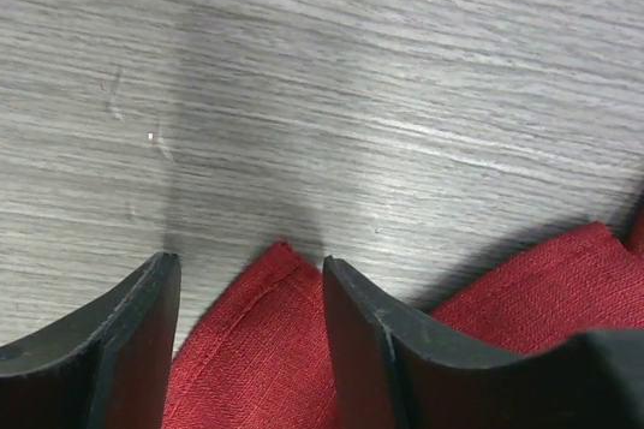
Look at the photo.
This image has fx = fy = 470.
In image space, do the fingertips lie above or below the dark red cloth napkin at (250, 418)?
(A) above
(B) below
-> A
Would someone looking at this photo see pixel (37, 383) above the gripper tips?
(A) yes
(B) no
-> B
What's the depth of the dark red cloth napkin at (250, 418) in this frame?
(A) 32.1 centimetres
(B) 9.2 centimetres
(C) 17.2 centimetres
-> C
